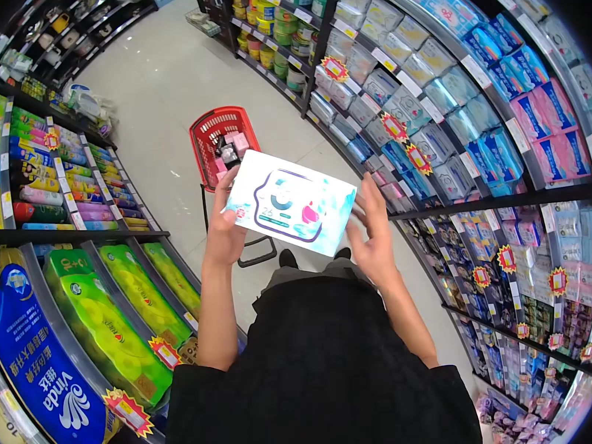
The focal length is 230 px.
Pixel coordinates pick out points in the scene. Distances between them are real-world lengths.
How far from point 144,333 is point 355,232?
0.739 m

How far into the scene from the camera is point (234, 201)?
0.289 metres

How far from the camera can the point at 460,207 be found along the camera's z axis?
2.576ft

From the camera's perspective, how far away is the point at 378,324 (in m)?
0.347

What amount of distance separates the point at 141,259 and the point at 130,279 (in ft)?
0.740

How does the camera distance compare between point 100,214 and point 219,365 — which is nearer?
point 219,365

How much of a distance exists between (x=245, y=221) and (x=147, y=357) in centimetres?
63.9

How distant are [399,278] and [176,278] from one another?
3.745 feet

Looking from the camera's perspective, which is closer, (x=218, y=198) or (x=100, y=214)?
(x=218, y=198)

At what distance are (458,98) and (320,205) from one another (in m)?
0.618

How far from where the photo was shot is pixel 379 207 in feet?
1.029

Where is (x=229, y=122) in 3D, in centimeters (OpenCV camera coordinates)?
(-38.2, -58.8, 121.4)

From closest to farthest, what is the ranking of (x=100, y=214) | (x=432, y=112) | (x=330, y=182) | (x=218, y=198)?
(x=330, y=182), (x=218, y=198), (x=432, y=112), (x=100, y=214)

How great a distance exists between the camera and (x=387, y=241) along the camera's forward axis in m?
0.309

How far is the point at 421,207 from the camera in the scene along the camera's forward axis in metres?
1.067

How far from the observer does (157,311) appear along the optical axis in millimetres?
770

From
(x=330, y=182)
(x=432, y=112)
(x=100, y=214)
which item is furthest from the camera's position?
(x=100, y=214)

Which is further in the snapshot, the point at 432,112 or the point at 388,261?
the point at 432,112

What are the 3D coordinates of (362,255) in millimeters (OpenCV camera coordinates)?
(96, 47, 319)

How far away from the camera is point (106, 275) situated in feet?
1.929

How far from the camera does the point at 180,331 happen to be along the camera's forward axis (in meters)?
0.804

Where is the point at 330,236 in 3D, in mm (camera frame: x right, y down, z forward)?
(46, 19, 297)

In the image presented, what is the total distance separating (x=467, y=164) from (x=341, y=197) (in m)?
0.636
